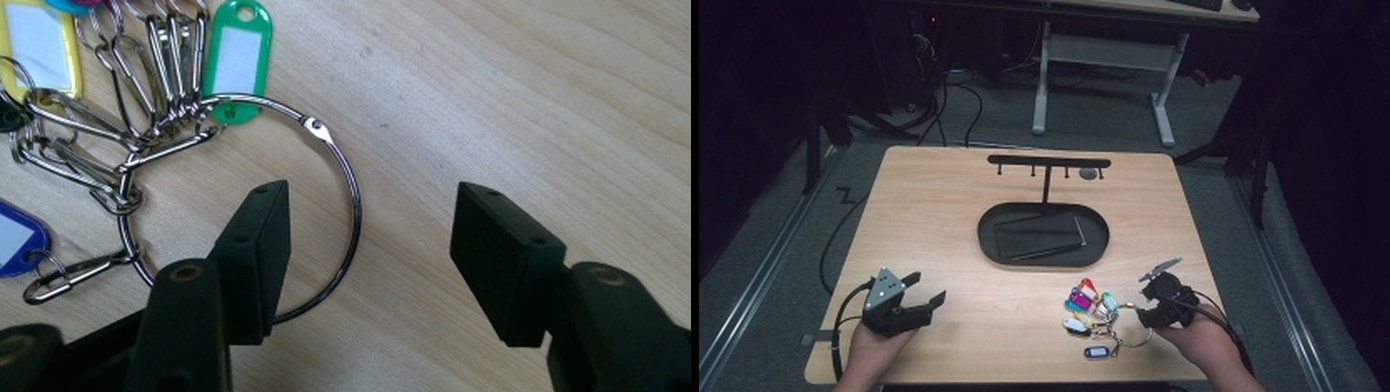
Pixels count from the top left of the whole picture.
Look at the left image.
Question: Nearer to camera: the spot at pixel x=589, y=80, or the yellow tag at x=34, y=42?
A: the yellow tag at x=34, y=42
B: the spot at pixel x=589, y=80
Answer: A

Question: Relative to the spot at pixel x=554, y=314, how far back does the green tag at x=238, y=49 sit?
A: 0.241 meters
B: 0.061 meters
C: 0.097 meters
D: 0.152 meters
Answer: B

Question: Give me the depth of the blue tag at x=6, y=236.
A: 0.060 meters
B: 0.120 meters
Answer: B

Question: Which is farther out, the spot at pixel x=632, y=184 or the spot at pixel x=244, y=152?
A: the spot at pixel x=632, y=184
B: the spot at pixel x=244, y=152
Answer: A

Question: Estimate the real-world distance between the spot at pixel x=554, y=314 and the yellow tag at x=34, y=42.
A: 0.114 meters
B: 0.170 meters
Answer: B

